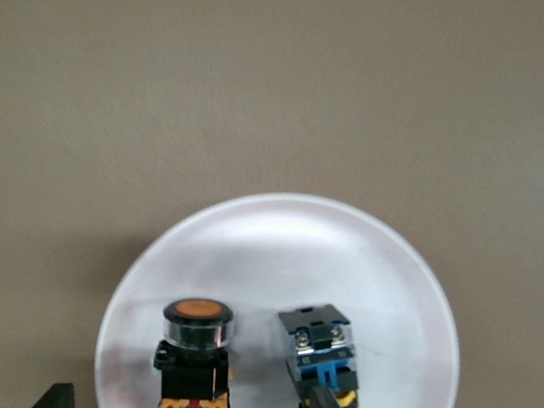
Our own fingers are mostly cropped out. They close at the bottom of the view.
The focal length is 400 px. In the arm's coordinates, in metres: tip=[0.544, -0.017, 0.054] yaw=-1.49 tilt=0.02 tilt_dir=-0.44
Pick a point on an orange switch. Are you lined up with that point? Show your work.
Orange switch: at (194, 371)
Going straight down, the gripper lands at: (197, 372)
Gap right in the image ~ -0.001 m
Gap up in the image ~ 0.000 m
Image right, in the arm's axes = (cos(yaw), sin(yaw)) = (cos(-1.49), sin(-1.49)) = (0.081, -0.997)
Image up, in the arm's axes = (-sin(yaw), cos(yaw)) = (0.997, 0.081)
Move = gap right * image right + gap up * image up = -0.001 * (0.081, -0.997) + 0.000 * (0.997, 0.081) = (0.000, 0.001) m
Target = tip + move = (0.544, -0.017) + (0.000, 0.001) = (0.544, -0.016) m
Length of the move = sqrt(0.000**2 + 0.001**2) = 0.001 m
Lined up (within 0.02 m)? 0.001 < 0.02, so yes
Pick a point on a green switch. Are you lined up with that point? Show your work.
Green switch: at (323, 373)
Going straight down, the gripper lands at: (197, 372)
Gap right in the image ~ 0.059 m
Gap up in the image ~ -0.001 m
Image right, in the arm's axes = (cos(yaw), sin(yaw)) = (cos(-1.49), sin(-1.49)) = (0.081, -0.997)
Image up, in the arm's axes = (-sin(yaw), cos(yaw)) = (0.997, 0.081)
Move = gap right * image right + gap up * image up = 0.059 * (0.081, -0.997) + (-0.001) * (0.997, 0.081) = (0.004, -0.059) m
Target = tip + move = (0.544, -0.017) + (0.004, -0.059) = (0.548, -0.076) m
Length of the move = sqrt(0.004**2 + (-0.059)**2) = 0.059 m
Lined up (within 0.02 m)? 0.059 >= 0.02, so no
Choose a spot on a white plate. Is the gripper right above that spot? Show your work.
White plate: at (385, 269)
Going straight down, the gripper lands at: (197, 372)
Gap right in the image ~ 0.098 m
Gap up in the image ~ 0.043 m
Image right, in the arm's axes = (cos(yaw), sin(yaw)) = (cos(-1.49), sin(-1.49)) = (0.081, -0.997)
Image up, in the arm's axes = (-sin(yaw), cos(yaw)) = (0.997, 0.081)
Move = gap right * image right + gap up * image up = 0.098 * (0.081, -0.997) + 0.043 * (0.997, 0.081) = (0.051, -0.094) m
Target = tip + move = (0.544, -0.017) + (0.051, -0.094) = (0.595, -0.111) m
Length of the move = sqrt(0.051**2 + (-0.094)**2) = 0.107 m
Lined up (within 0.02 m)? 0.107 >= 0.02, so no
